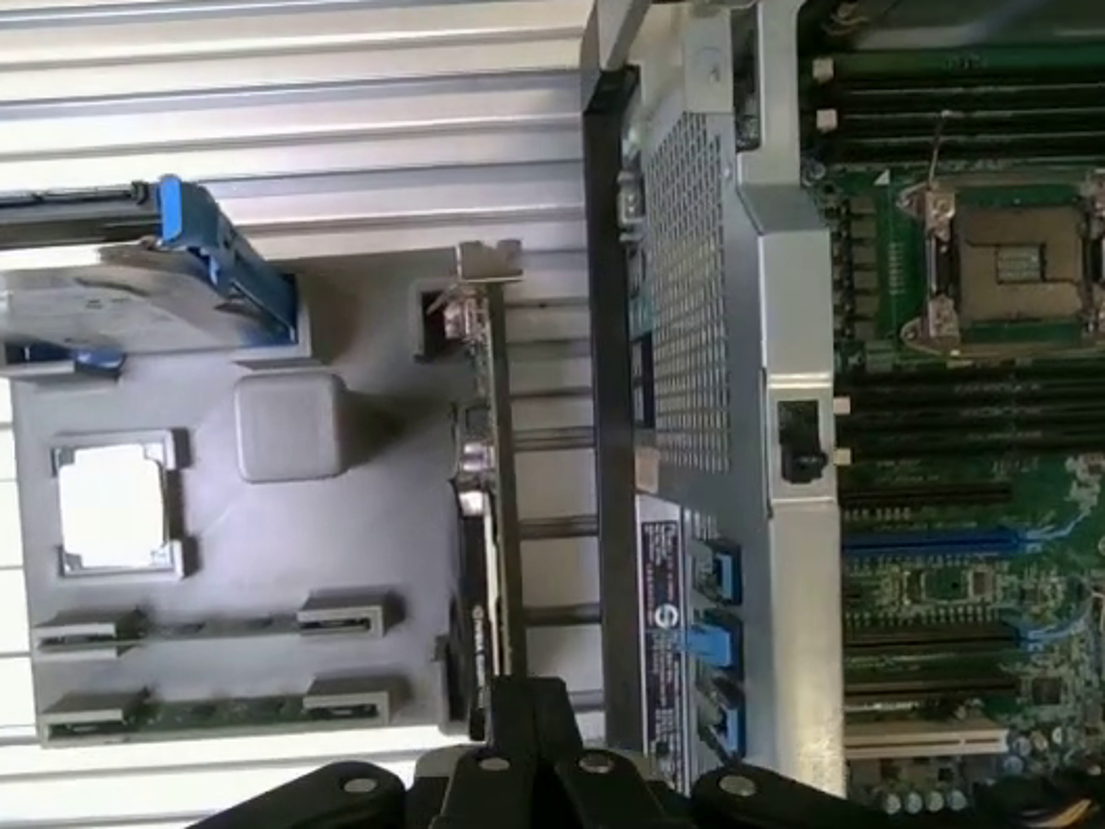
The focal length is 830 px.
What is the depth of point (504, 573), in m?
0.285
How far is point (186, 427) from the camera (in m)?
0.357
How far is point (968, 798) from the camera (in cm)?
34.3
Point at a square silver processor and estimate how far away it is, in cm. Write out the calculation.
Location: (115, 481)
Edges: (114, 435), (122, 575)
Apparent span = sqrt((122 - 114)^2 + (575 - 435)^2) = 140 px
True span ≈ 5.9 cm
Distance = focal length * true span / apparent span = 830 * 5.9 / 140 = 35.0 cm
